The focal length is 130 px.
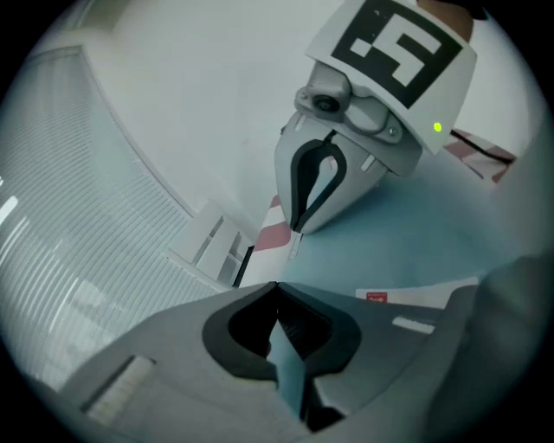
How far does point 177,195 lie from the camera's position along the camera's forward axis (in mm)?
512

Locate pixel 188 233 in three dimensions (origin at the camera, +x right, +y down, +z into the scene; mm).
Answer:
(-369, 53, 483)

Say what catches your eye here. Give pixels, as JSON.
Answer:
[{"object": "blue pouch", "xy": [415, 243]}]

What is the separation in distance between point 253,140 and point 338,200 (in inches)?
22.82

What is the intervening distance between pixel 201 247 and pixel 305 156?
22.05 inches

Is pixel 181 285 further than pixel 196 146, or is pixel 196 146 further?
pixel 196 146

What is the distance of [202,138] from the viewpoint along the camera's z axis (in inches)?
21.46

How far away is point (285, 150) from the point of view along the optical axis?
0.366 ft

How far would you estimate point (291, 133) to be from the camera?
10.3 centimetres

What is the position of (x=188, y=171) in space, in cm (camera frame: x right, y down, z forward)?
(-47.7, -26.3, 60.2)

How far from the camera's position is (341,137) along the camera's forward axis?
8.7 centimetres

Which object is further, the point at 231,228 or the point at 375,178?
the point at 231,228

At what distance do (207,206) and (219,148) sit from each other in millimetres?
300

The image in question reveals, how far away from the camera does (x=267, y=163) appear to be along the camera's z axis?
0.596 m

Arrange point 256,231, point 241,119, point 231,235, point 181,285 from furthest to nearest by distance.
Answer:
point 256,231
point 231,235
point 241,119
point 181,285

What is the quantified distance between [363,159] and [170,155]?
0.808m

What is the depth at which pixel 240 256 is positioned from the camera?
0.728 metres

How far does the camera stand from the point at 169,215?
470 millimetres
